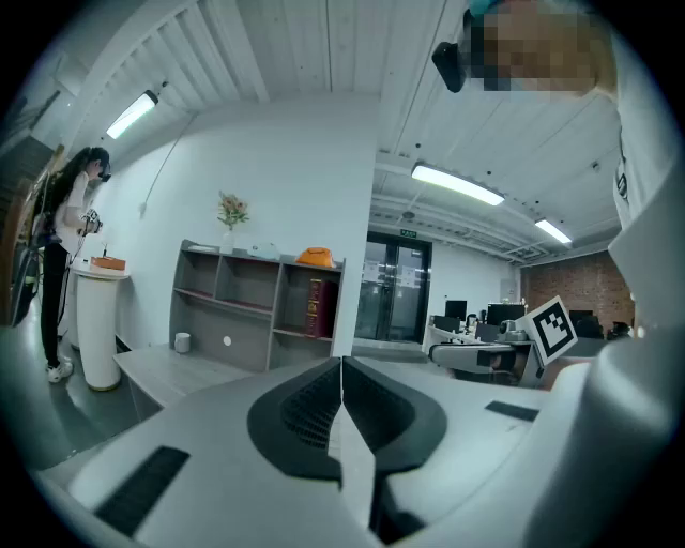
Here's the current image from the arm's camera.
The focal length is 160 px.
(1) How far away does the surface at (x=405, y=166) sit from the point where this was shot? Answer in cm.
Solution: Roughly 173.7 cm.
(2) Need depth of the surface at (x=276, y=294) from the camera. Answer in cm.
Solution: 62.5 cm or so.
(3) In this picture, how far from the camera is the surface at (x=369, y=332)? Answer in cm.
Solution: Roughly 339.2 cm from the viewpoint.
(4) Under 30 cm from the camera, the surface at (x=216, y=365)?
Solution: No
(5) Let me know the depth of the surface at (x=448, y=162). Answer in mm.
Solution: Depth: 1613 mm.
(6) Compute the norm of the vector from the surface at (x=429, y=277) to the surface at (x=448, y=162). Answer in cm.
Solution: About 245.1 cm.
